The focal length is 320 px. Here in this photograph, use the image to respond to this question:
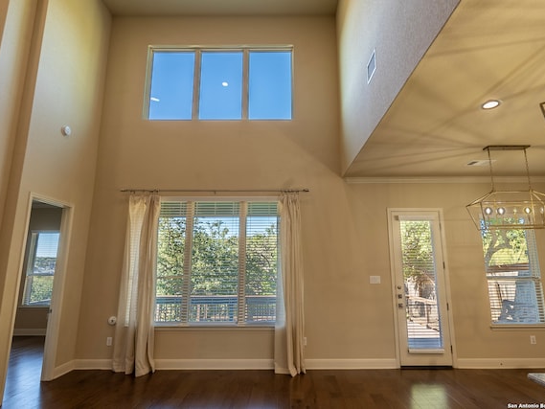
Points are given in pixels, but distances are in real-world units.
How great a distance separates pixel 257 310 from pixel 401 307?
6.80ft

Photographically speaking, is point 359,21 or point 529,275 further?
point 529,275

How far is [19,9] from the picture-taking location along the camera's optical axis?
371 cm

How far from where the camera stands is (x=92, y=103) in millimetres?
5046

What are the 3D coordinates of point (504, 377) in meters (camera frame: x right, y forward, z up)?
(2.95, 4.00, -2.20)

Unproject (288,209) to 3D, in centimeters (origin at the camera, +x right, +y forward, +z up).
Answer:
(25, 476, -7)

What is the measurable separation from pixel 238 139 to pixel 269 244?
174 cm

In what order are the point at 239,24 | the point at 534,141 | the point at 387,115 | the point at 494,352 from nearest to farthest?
the point at 387,115
the point at 534,141
the point at 494,352
the point at 239,24

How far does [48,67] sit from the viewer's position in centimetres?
405

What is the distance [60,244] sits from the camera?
441cm

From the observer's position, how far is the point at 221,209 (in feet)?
16.3

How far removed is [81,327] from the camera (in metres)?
4.67

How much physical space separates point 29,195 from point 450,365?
18.8ft

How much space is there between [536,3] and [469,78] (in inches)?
27.2

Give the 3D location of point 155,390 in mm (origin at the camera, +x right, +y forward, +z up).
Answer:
(-1358, 3814, -2168)

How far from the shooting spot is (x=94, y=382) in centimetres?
405

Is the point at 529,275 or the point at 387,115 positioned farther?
the point at 529,275

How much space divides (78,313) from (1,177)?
217 centimetres

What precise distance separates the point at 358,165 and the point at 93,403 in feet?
13.5

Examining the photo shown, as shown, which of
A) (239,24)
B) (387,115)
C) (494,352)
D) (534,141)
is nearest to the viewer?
(387,115)

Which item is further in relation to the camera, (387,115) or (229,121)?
(229,121)

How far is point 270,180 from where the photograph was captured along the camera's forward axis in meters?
4.96

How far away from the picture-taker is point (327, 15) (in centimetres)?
553
